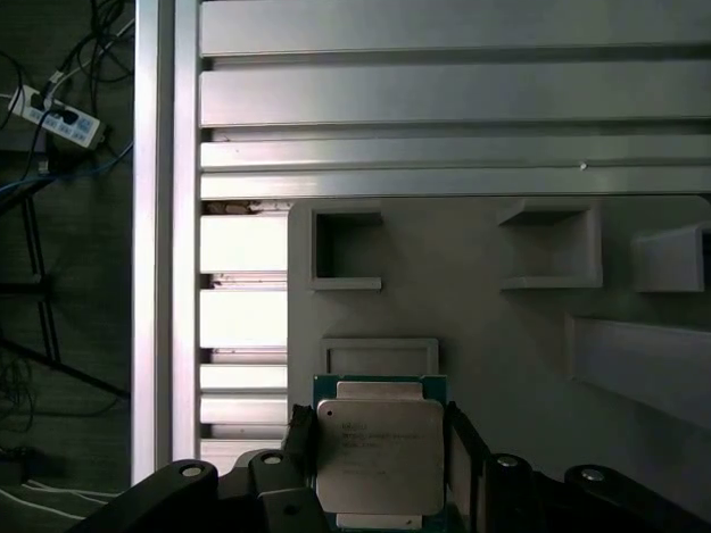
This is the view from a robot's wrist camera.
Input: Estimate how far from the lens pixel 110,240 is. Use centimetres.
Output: It's 110.0 cm away.
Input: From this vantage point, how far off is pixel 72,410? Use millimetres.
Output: The camera is 1080 mm from pixel 72,410.
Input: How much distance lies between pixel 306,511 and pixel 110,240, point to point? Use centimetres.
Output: Around 118.3 cm, point to point.
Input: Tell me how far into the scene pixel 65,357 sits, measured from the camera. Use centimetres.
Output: About 108.8 cm.
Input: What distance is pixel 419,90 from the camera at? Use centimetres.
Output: Roughly 24.2 cm.
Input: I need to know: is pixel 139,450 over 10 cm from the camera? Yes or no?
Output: yes
